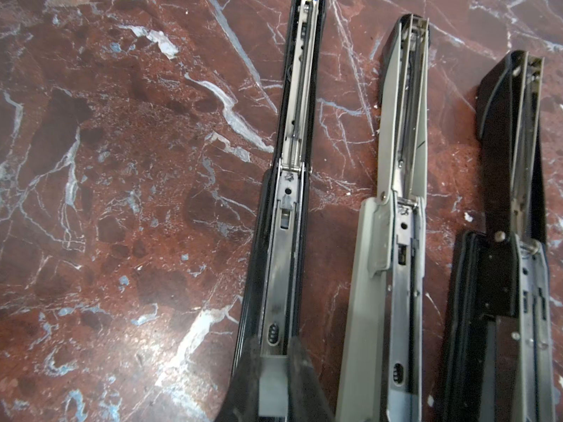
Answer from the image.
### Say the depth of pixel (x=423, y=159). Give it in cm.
15.4 cm

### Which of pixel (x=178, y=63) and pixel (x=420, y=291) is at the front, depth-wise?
pixel (x=420, y=291)

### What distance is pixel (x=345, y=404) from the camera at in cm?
13.3 cm

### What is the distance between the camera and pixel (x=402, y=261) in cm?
13.9 cm

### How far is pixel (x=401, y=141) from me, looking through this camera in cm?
15.6 cm

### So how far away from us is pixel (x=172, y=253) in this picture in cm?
14.9 cm

